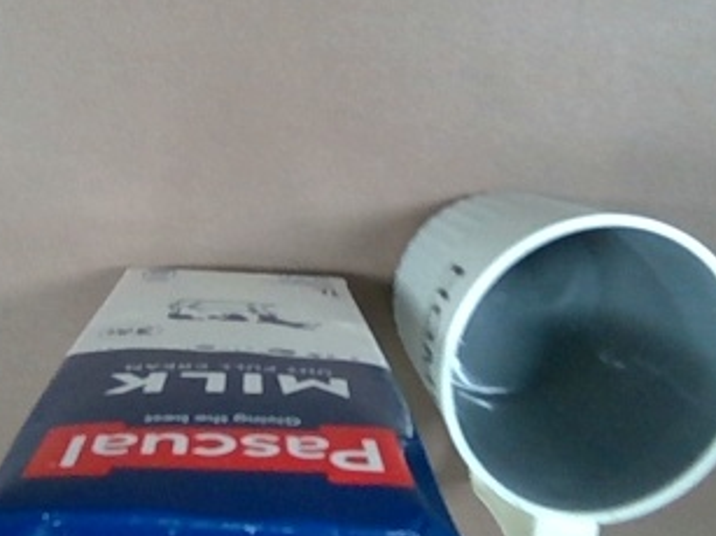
What depth would a depth sensor at the camera report for the cup at column 591, row 376? Answer in centimetres. Leave out the unit. 31.2
The spot at column 110, row 360 or the spot at column 696, row 355, farther from camera? spot at column 696, row 355
Estimate how far from the lens the spot at column 707, row 266 is. Answer in centimetres. Leave out the unit. 23.6
